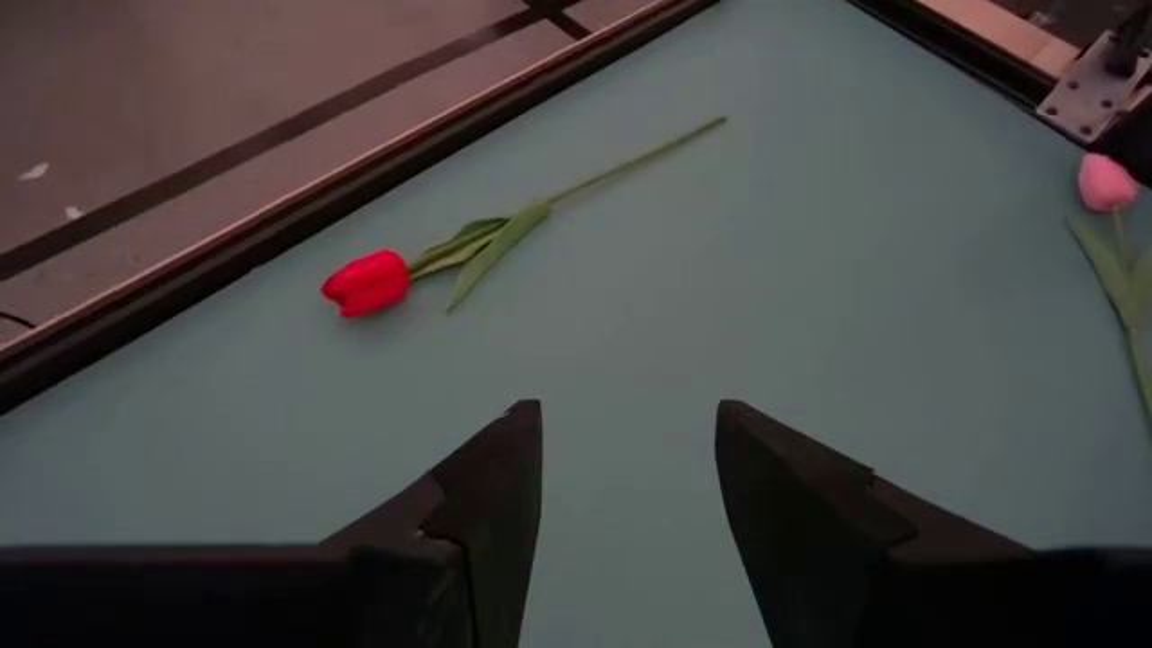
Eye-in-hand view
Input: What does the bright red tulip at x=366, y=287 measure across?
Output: 1.2 in.
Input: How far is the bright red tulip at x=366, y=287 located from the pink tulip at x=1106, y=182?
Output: 21.5 in.
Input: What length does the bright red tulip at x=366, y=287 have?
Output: 1.8 in.
